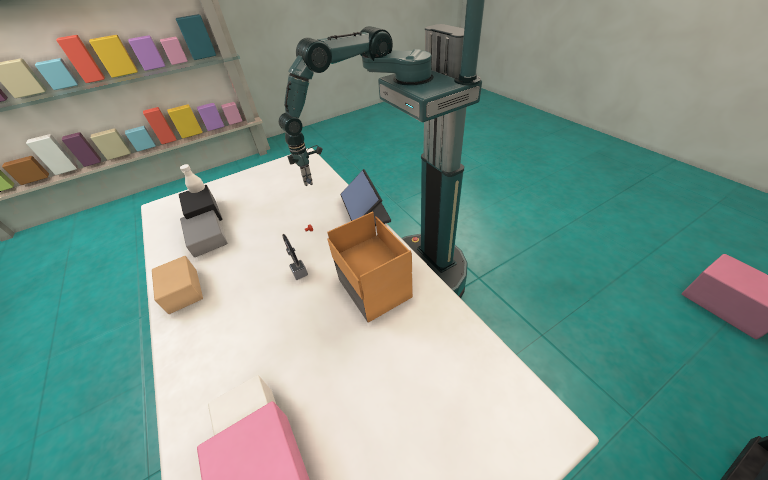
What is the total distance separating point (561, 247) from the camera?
2.24 m

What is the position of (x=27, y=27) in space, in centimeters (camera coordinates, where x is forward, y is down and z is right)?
(221.9, -148.7, -249.5)

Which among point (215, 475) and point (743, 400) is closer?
point (215, 475)

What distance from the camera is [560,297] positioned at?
1952mm

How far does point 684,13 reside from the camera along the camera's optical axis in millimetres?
2466

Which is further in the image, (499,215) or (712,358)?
(499,215)

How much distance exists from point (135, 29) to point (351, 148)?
199.3cm

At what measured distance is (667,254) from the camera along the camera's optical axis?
212.9 cm

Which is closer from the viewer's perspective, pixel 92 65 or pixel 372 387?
pixel 372 387

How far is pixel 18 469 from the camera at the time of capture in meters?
1.50

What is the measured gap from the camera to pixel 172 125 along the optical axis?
2994 millimetres

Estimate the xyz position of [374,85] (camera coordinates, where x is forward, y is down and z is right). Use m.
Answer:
(4.164, -2.029, -0.125)

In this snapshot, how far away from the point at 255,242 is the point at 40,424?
157.2 cm

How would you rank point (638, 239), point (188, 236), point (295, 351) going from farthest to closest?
1. point (638, 239)
2. point (188, 236)
3. point (295, 351)

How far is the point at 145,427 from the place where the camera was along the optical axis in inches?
62.65

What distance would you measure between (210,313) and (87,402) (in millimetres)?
1303

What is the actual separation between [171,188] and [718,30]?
4.79 metres

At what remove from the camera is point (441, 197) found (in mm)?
1525

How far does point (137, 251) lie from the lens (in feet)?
8.32

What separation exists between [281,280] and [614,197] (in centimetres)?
270.3

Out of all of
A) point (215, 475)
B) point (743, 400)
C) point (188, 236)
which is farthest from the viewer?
point (743, 400)

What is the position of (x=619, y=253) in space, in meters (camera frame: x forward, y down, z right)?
(2.165, 0.092, 1.608)

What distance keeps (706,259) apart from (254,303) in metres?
2.74
